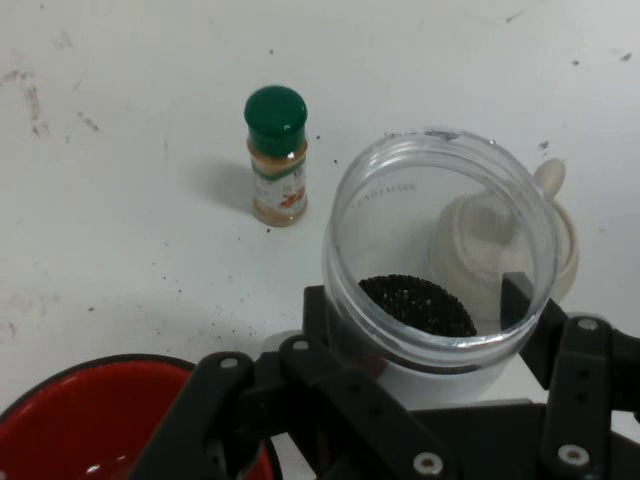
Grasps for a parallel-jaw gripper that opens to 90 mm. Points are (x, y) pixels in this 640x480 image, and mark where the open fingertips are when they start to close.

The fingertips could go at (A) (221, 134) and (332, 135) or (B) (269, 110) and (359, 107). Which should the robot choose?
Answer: A

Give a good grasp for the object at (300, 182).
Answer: [[229, 143], [323, 141]]

